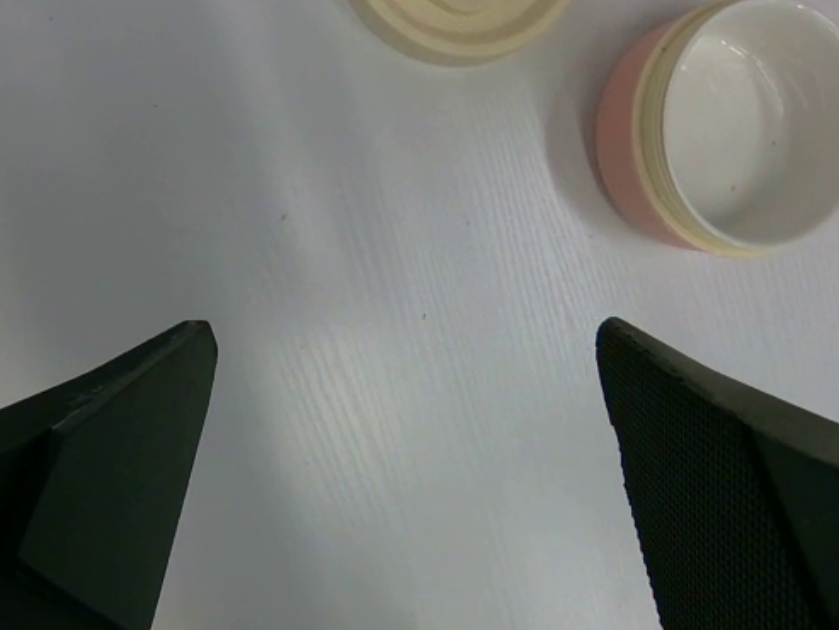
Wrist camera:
Compared with the fingertips, the pink bowl @ (622, 177) sits off to the side by 0.10m to the right.
Depth-wise, along the approach, the pink bowl @ (622, 177) lies in front of the fingers by 0.14m.
